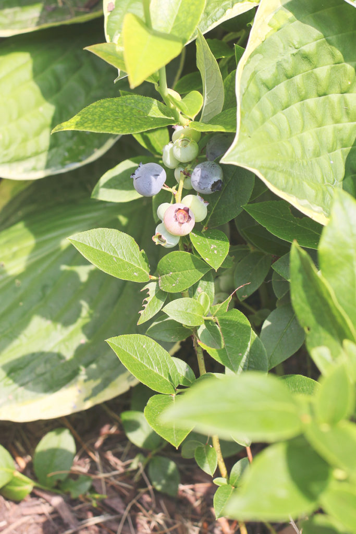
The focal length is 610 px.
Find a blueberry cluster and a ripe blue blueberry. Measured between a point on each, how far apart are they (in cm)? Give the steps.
Blueberry cluster: pixel (191, 178), depth ~ 25.2 cm
Ripe blue blueberry: pixel (149, 179), depth ~ 24.8 cm
Difference across the image ~ 1.7 cm
Depth difference = 25.2 - 24.8 = 0.4 cm
Straight-line distance = sqrt(difference across the image**2 + depth difference**2) = sqrt(1.7**2 + 0.4**2) = 1.7 cm
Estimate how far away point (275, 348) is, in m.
0.254
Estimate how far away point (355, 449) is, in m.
0.154
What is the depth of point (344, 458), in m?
0.152
